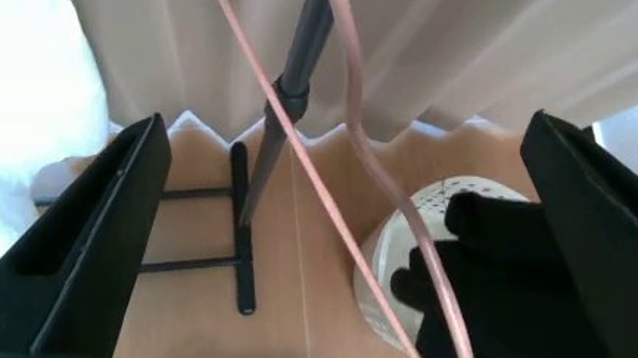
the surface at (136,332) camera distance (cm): 108.0
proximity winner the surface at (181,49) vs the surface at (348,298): surface at (181,49)
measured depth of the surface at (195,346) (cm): 109.5
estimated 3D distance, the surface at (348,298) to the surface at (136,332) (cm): 48.8
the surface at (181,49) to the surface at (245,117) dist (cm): 26.5
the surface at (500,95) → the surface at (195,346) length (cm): 88.4
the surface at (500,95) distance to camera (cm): 108.0
